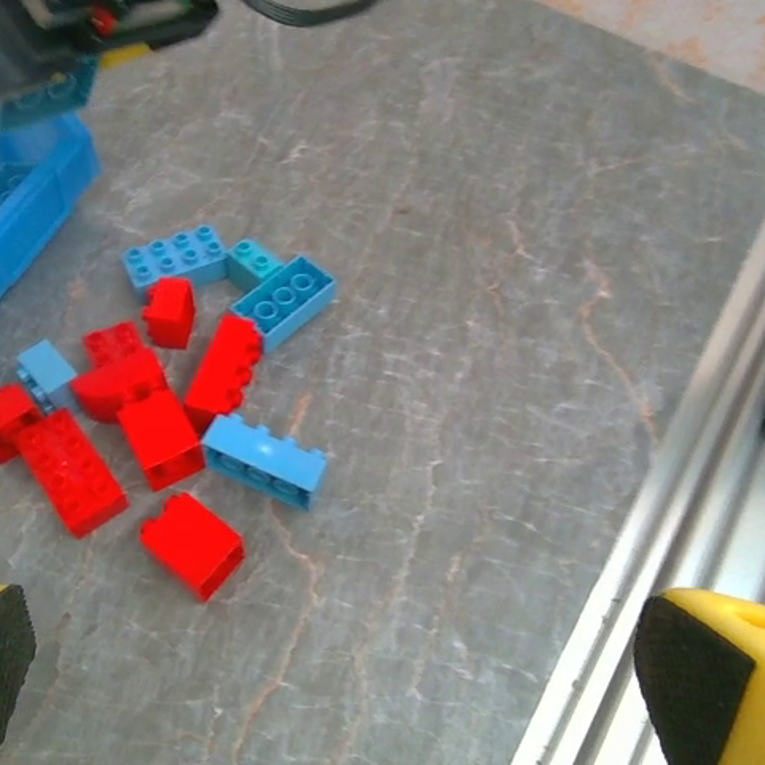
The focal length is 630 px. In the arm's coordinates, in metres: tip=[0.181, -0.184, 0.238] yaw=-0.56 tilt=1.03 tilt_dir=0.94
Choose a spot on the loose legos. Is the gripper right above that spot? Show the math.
Loose legos: at (168, 423)
Going straight down, the gripper lands at: (286, 729)
Gap right in the picture ≈ -0.068 m
Gap up in the picture ≈ 0.139 m
Picture right, in the arm's axes = (cos(yaw), sin(yaw)) = (cos(-0.56), sin(-0.56)) = (0.847, -0.531)
Picture up, in the arm's axes = (-sin(yaw), cos(yaw)) = (0.531, 0.847)
Move = gap right * picture right + gap up * picture up = -0.068 * (0.847, -0.531) + 0.139 * (0.531, 0.847) = (0.016, 0.154) m
Goal = tip + move = (0.181, -0.184) + (0.016, 0.154) = (0.197, -0.030) m
Distance to move = sqrt(0.016^2 + 0.154^2) = 0.155 m
Lined up (within 0.02 m)? 0.155 >= 0.02, so no
